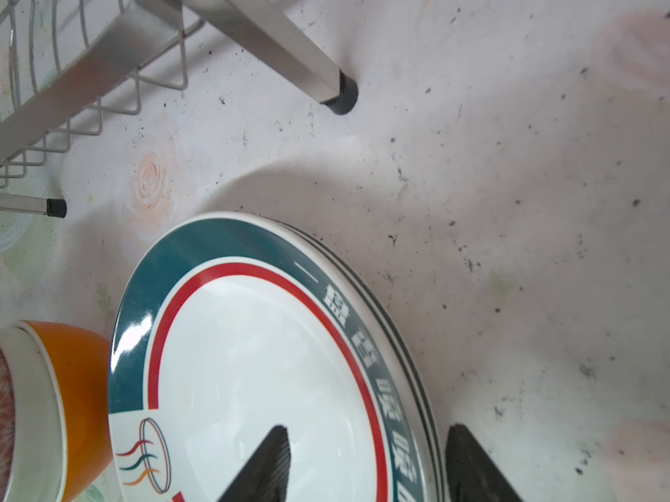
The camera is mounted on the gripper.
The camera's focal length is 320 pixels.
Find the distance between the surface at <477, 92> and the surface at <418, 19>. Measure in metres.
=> Around 0.041 metres.
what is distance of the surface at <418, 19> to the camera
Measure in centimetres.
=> 13.3 centimetres, roughly.
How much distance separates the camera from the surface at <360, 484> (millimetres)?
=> The camera is 131 millimetres from the surface at <360, 484>.
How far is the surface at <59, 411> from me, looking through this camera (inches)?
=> 7.5 inches.
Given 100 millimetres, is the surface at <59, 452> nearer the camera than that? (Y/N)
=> N
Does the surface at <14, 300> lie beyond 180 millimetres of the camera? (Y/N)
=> Y
